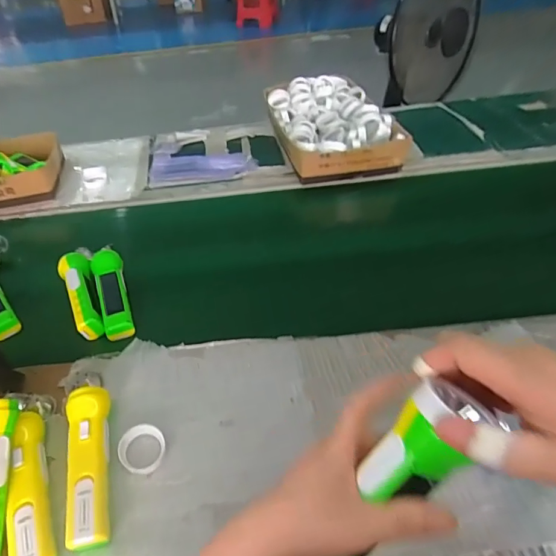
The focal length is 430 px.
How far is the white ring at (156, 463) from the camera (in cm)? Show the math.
Endpoints: (141, 423), (141, 475)
Actual size: about 6.1 cm
Size in pixels = 475 - 423 = 52 px
Depth = focal length * actual size / size in pixels = 430 * 6.1 / 52 = 50.4 cm
